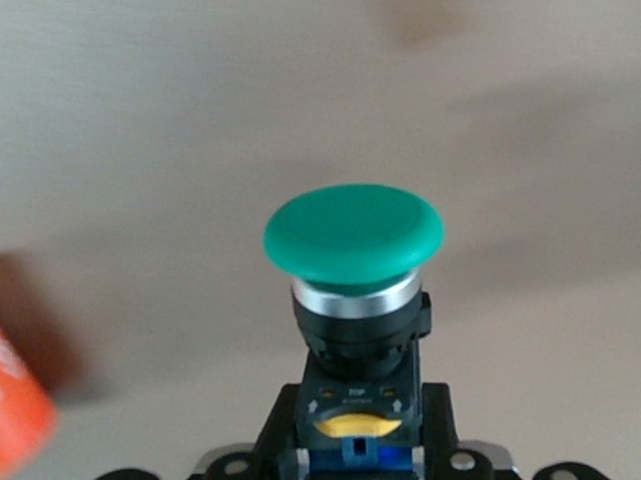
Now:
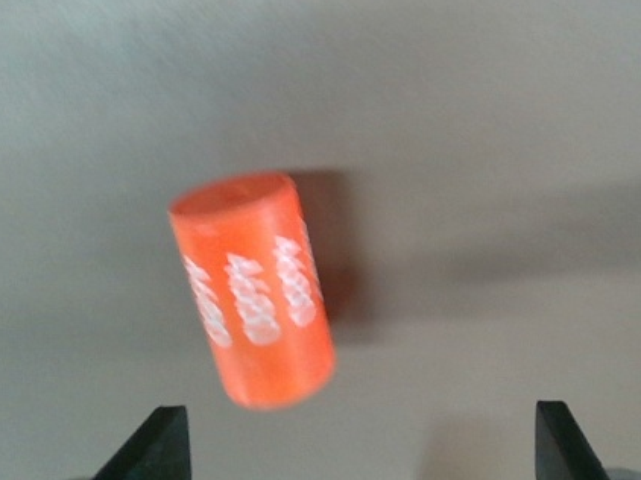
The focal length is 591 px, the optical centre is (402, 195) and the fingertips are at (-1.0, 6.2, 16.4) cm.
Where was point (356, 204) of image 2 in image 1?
[28, 281]
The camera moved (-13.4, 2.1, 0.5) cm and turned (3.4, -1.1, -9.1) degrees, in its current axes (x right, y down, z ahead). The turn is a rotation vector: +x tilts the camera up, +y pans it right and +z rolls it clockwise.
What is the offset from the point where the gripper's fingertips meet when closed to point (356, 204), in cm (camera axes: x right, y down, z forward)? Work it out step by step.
In image 1: (28, 281)
Lens distortion: small
Corrected for the turn = (28, 281) rotated by (-3.4, 1.1, 9.1) degrees = (29, 256)
Disparity in x = 29 - 356 = -327 px
Pixels from centre = 29 - 402 = -373 px
Depth = (focal length * move right - pixels from centre * move ahead) / disparity = (591 * (-13.4) - (-373) * 0.5) / (-327) = (-7919.4 - (-186.5)) / (-327) = -7732.9 / (-327) = 23.6 cm
Right of the camera = (x - centre x) * depth / focal length = (356 - 402) * 23.6 / 591 = -1.8 cm
Down from the camera = (y - centre y) * depth / focal length = (204 - 195) * 23.6 / 591 = 0.4 cm
Offset = (right, down, depth) - fingertips = (-1.8, 0.4, 23.6) - (-1.0, 6.2, 16.4) = (-0.8, -5.8, 7.2) cm
Is that point where the fingertips would close? no
